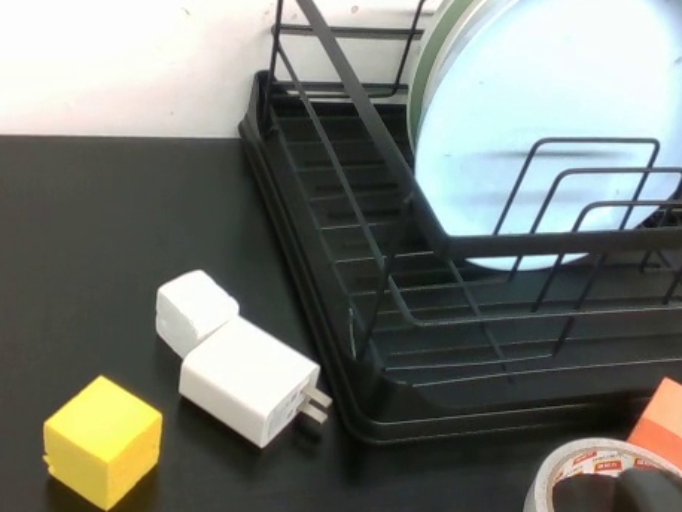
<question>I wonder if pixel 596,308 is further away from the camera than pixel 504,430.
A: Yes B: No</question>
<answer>A</answer>
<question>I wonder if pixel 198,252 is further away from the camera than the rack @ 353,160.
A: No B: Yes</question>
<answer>A</answer>
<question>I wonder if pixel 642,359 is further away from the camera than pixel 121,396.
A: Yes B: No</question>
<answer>A</answer>
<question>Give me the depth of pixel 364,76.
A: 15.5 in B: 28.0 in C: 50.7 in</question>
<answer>B</answer>
